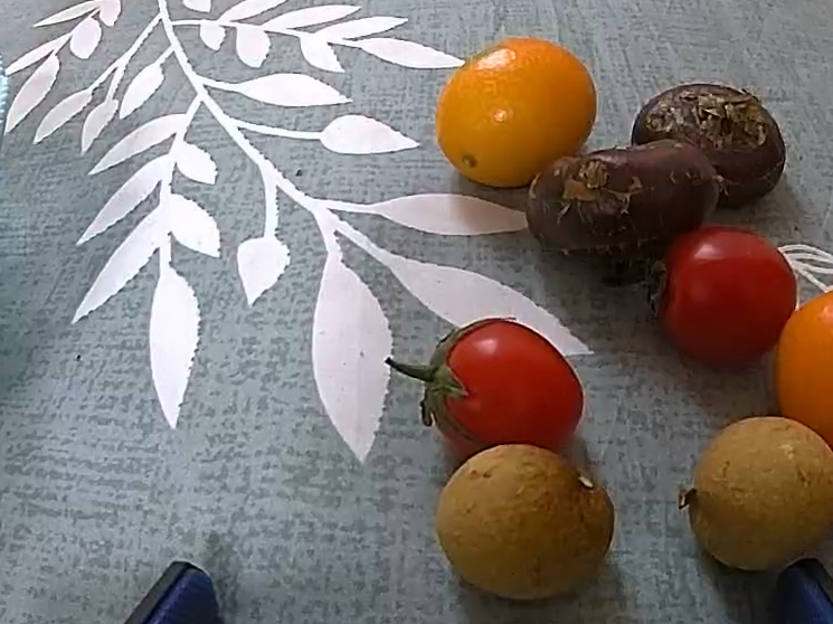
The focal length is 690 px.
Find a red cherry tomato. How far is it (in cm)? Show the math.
Location: (730, 283)
Endpoints: (717, 365), (737, 229)
Apparent size = √((737 - 717)² + (365 - 229)²) = 137 px
Real size ≈ 2.8 cm
Distance from the camera = focal length × real size / apparent size = 690 × 2.8 / 137 = 14.1 cm
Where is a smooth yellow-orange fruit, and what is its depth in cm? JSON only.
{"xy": [519, 106], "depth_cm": 15.7}
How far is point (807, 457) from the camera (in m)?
0.103
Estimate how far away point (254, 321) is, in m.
0.150
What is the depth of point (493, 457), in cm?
10.6
